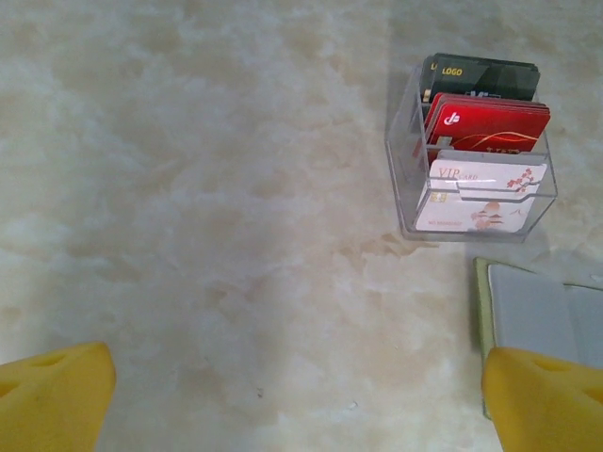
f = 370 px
- Question for the scene: gripper goes 3 inches ahead in its facing direction — is the card holder at (478, 196) still beyond it?
A: No
B: Yes
- B
- Is the card holder at (478, 196) to the gripper's left or to its right?
A: left
B: right
- B
